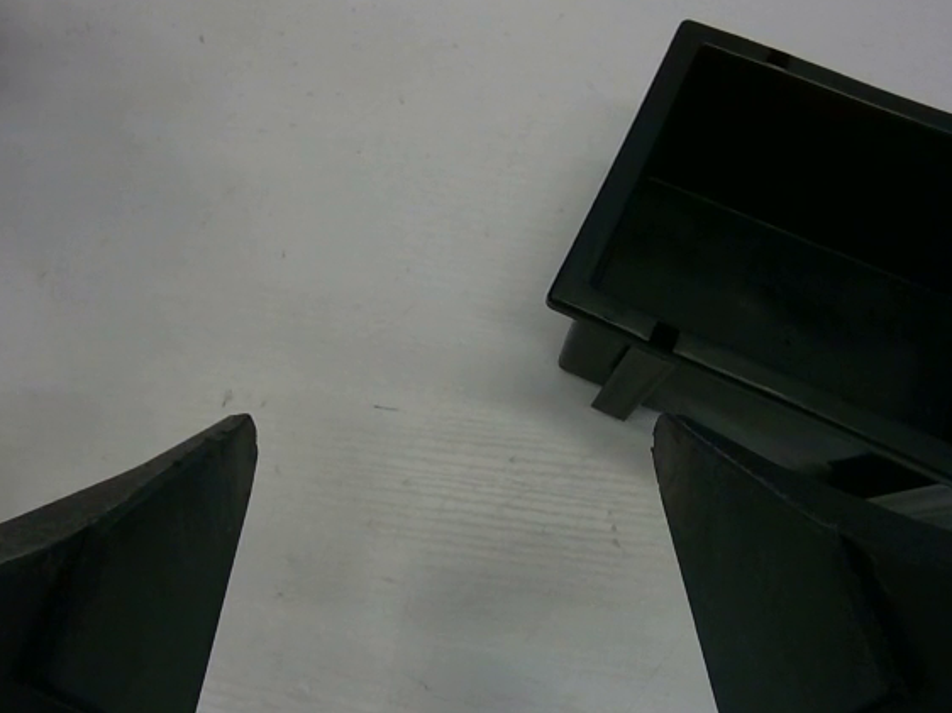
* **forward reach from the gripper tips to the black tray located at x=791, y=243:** 13 cm
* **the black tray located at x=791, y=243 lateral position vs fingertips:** Right: 14 cm
